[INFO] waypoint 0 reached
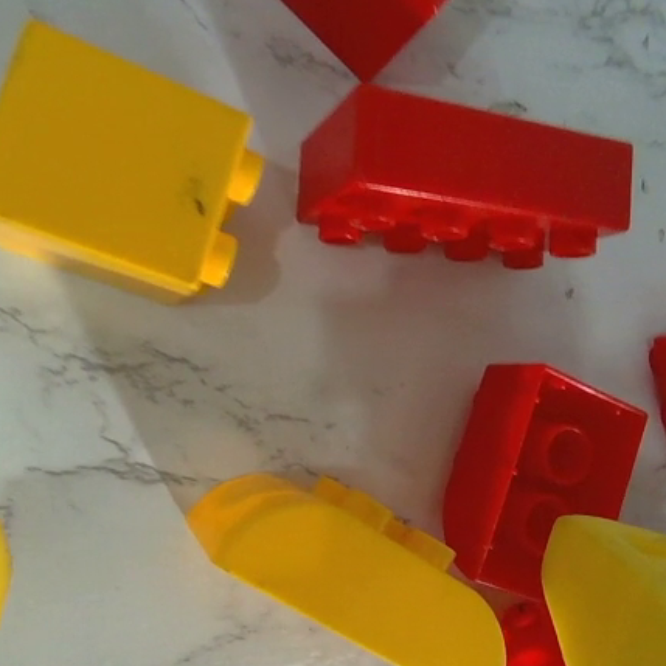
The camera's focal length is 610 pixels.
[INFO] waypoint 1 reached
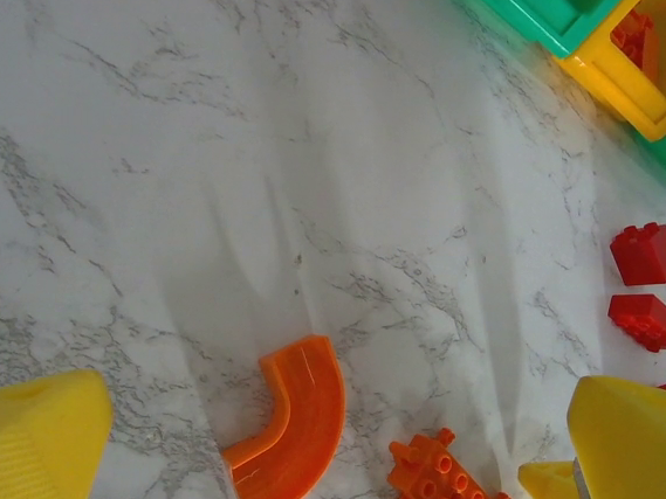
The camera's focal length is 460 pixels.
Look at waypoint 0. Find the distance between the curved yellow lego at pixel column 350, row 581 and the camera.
10.7 cm
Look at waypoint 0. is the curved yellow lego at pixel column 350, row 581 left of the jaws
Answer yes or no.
no
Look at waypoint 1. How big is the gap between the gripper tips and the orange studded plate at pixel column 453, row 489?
18.9 cm
